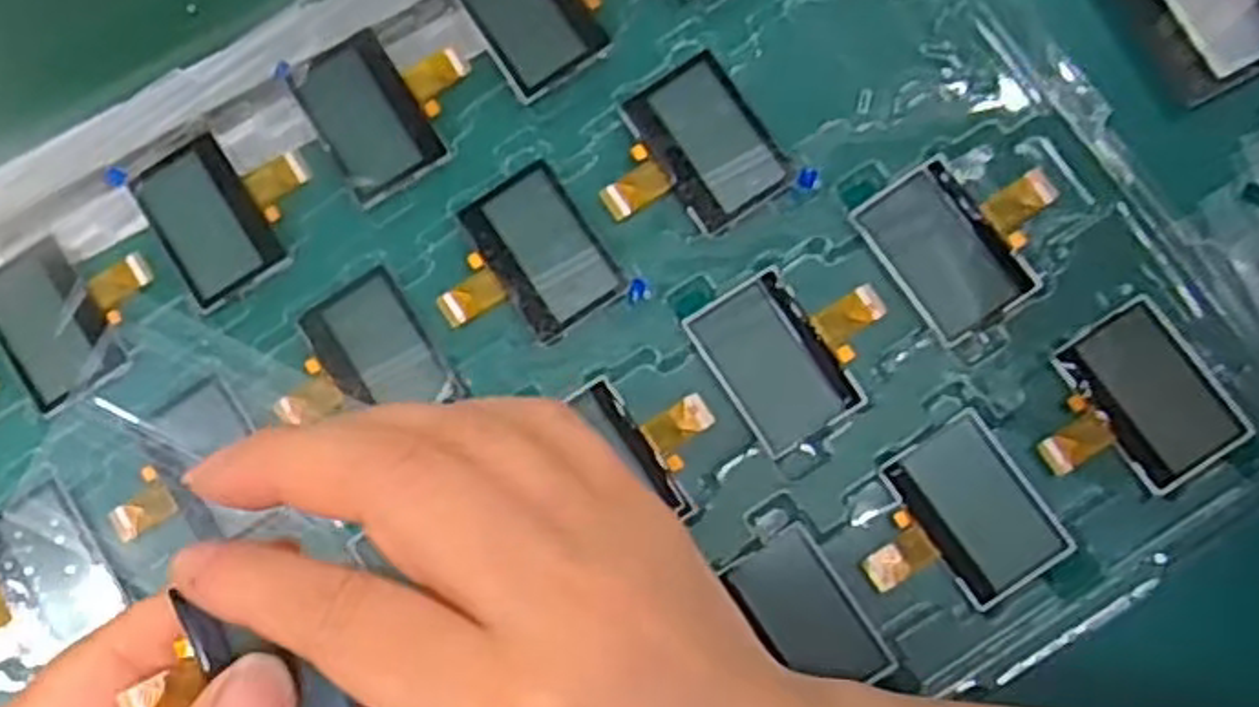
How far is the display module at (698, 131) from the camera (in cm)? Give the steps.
Endpoints: (662, 77), (752, 207)
True size ≈ 4.5 cm
Size in the image = √((752 - 662)² + (207 - 77)²) = 158 px
Focal length ≈ 1050 px
Depth = focal length · true size / size in the image = 1050 · 4.5 / 158 = 29.9 cm
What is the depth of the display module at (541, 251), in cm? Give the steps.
Endpoints: (496, 186), (586, 316)
True size ≈ 4.5 cm
Size in the image = √((586 - 496)² + (316 - 186)²) = 158 px
Depth = focal length · true size / size in the image = 1050 · 4.5 / 158 = 29.9 cm
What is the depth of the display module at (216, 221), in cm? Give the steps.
Endpoints: (163, 155), (247, 285)
True size ≈ 4.5 cm
Size in the image = √((247 - 163)² + (285 - 155)²) = 155 px
Depth = focal length · true size / size in the image = 1050 · 4.5 / 155 = 30.5 cm
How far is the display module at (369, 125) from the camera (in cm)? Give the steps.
Endpoints: (322, 52), (406, 182)
True size ≈ 4.5 cm
Size in the image = √((406 - 322)² + (182 - 52)²) = 155 px
Depth = focal length · true size / size in the image = 1050 · 4.5 / 155 = 30.5 cm
